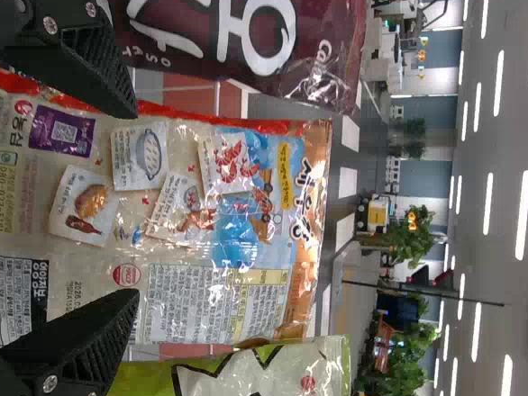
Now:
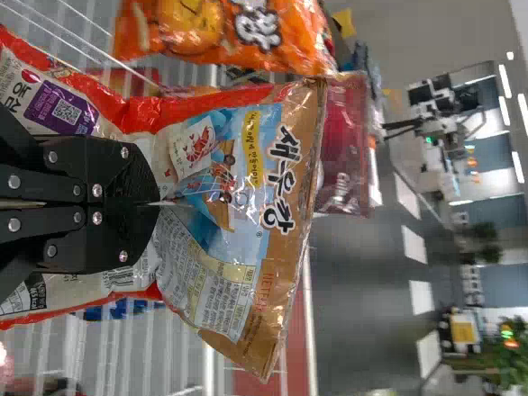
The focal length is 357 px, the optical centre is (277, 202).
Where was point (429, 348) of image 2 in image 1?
[345, 227]
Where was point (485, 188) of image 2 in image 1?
[426, 85]
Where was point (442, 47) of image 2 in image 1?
out of view
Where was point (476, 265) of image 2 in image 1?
[400, 158]
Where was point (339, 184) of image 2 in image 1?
[322, 60]
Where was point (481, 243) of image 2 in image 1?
[409, 138]
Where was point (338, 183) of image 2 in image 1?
[321, 57]
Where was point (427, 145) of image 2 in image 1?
[384, 29]
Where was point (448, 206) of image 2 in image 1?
[389, 98]
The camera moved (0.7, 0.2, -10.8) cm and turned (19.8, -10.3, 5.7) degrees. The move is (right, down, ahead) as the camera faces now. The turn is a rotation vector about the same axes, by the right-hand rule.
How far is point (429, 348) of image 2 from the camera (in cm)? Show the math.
Same point in image 1: (345, 227)
Lens distortion: small
With the camera's turn undone = (345, 227) rotated by (-19.8, 10.3, -5.7) degrees = (434, 353)
Shift in x = 434 - 429 = 5 px, too small to triangulate
Estimated depth ≈ 522.6 cm
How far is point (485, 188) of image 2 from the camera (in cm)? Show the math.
Same point in image 1: (426, 85)
Lens distortion: small
With the camera's turn undone = (426, 85) rotated by (-19.8, 10.3, -5.7) degrees = (490, 190)
Shift in x = 490 - 485 = 5 px, too small to triangulate
Estimated depth ≈ 683.8 cm
